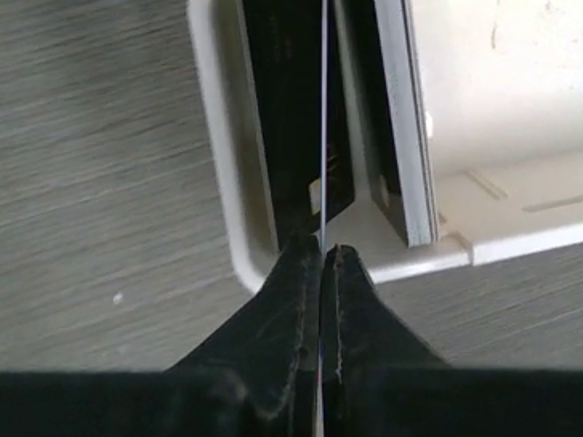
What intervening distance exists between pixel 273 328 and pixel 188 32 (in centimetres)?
16.4

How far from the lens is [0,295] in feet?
0.845

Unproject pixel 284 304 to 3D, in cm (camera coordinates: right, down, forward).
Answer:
(-0.1, 1.3, 10.4)

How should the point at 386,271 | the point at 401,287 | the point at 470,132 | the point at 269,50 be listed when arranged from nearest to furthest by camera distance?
the point at 269,50 < the point at 386,271 < the point at 470,132 < the point at 401,287

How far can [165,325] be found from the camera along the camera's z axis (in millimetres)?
271

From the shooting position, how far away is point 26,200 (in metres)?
0.247

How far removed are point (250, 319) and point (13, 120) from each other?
0.170 m

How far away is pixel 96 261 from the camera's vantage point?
25.8 centimetres

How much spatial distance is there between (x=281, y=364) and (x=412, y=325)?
0.699ft

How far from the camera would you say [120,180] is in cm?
24.9

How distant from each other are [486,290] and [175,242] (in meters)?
0.128

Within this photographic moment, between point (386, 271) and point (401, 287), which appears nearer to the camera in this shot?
point (386, 271)

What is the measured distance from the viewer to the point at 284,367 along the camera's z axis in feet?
0.265

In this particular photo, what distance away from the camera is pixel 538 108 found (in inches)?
10.15

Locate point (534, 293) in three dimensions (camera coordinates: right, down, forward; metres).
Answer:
(0.103, 0.032, 0.291)

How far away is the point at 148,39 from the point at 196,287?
0.307ft

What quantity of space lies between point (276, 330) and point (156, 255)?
174 mm

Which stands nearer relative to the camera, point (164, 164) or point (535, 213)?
point (535, 213)

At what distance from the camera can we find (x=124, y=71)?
0.237 m

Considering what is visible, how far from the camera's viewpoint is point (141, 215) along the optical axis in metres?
0.255

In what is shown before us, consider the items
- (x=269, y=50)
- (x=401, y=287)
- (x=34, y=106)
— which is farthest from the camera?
(x=401, y=287)

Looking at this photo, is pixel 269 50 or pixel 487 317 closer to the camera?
pixel 269 50

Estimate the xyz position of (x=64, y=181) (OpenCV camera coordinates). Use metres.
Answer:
(-0.079, -0.013, 0.247)
